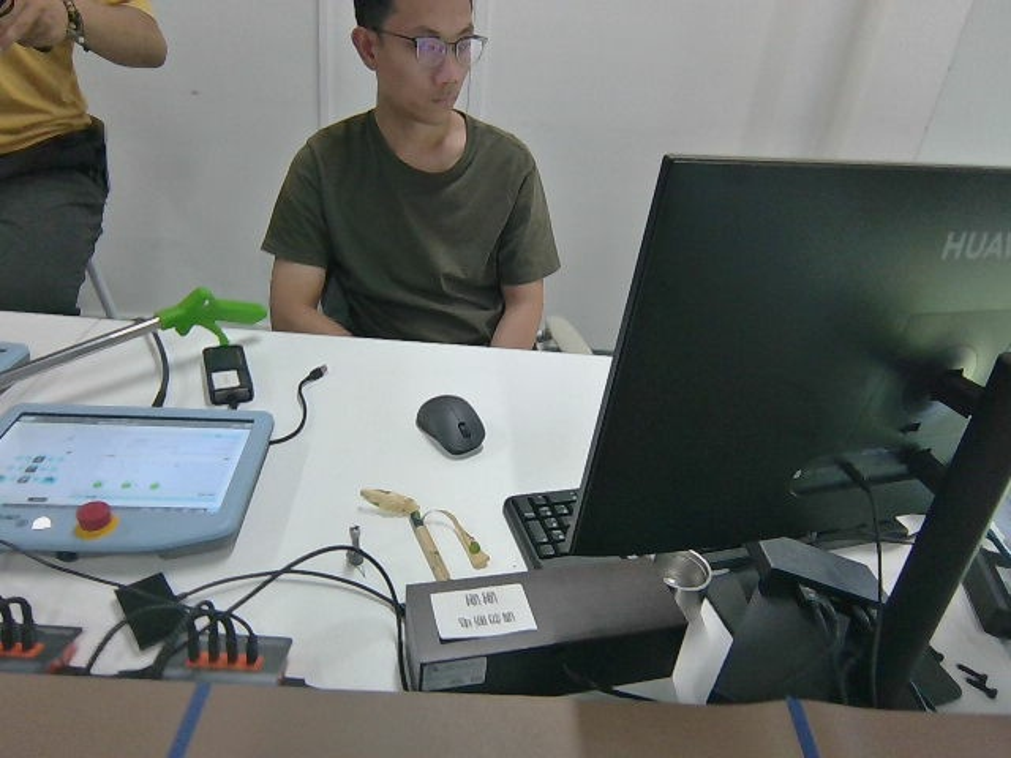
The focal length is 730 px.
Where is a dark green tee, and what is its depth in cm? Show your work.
Pixel: (419, 248)
Opposite edges: (273, 216), (551, 237)
Size in pixels = sqrt((551 - 273)^2 + (237 - 216)^2) = 279 px
Actual size: about 49.6 cm
Depth = focal length * actual size / size in pixels = 730 * 49.6 / 279 = 129.8 cm
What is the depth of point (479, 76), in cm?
209.9
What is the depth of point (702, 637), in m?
0.687
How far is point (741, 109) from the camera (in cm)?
217.0
